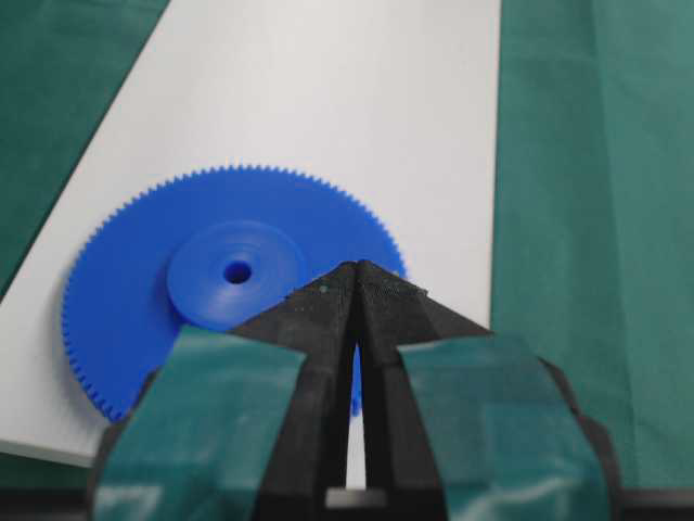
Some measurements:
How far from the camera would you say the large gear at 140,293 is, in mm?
300 mm
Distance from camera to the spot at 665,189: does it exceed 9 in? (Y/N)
Y
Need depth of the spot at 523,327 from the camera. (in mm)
346 mm
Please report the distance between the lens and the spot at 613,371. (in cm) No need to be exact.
33 cm
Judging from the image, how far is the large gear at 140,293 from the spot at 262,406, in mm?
237 mm
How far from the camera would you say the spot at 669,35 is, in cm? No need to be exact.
53 cm
